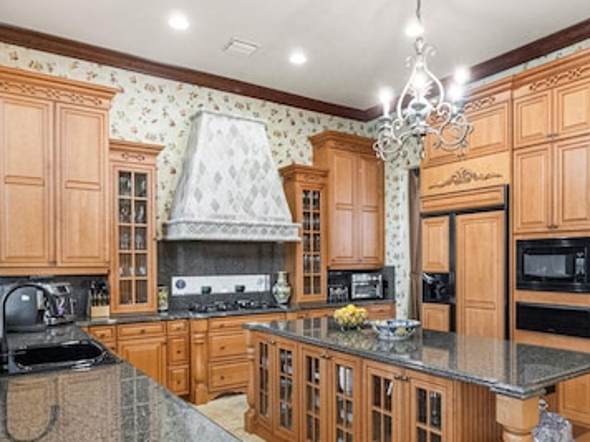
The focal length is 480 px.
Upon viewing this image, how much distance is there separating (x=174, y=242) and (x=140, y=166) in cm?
84

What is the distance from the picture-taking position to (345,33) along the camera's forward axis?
4.18m

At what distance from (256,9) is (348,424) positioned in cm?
306

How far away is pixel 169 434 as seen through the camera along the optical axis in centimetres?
137

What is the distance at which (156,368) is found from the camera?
4342 mm

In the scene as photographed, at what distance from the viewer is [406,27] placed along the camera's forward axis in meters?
4.03

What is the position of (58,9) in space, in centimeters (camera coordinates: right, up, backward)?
(-175, 157, -393)

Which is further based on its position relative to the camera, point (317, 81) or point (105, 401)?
point (317, 81)

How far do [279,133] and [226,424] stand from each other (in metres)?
3.31

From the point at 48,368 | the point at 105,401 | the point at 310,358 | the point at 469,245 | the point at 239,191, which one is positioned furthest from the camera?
the point at 239,191

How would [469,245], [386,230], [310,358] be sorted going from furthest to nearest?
[386,230] > [469,245] > [310,358]

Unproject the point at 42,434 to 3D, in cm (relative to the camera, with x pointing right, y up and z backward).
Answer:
(-72, -62, -142)

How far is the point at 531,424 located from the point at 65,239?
3.78m

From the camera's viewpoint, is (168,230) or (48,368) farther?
(168,230)

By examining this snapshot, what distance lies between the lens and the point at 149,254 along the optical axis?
15.4 ft

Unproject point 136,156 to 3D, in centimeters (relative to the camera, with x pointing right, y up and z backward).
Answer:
(-145, 58, -470)

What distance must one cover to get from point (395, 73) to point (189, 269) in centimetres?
293

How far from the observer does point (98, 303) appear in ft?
14.6

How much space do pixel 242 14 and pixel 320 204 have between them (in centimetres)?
239

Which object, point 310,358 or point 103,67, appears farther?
point 103,67

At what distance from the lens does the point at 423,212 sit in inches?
189

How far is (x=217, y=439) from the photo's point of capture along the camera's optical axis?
1.32m

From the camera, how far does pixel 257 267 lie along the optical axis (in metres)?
5.51
